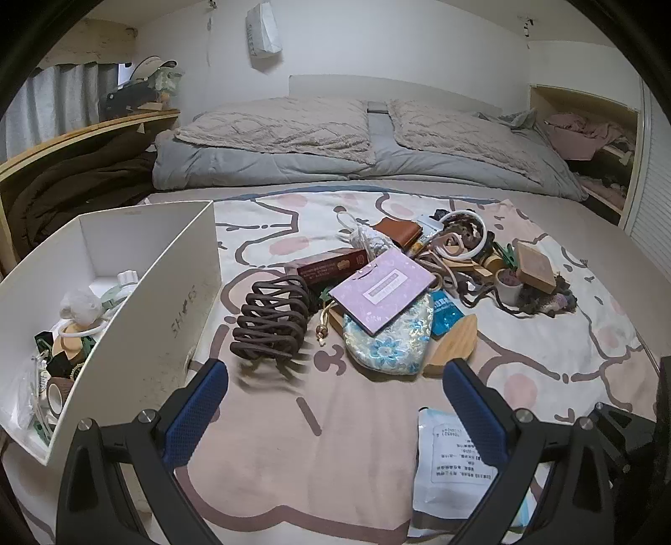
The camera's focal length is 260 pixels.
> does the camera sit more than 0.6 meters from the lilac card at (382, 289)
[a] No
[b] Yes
a
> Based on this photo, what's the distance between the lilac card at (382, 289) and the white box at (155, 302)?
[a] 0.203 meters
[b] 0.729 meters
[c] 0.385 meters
a
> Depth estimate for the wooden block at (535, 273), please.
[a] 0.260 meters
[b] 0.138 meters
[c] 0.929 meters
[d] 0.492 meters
a
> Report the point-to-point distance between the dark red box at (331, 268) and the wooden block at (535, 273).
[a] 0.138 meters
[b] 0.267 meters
b
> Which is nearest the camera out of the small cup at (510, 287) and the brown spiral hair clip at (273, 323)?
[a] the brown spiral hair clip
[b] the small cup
a
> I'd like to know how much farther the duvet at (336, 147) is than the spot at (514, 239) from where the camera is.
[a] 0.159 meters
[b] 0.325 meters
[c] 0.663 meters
b
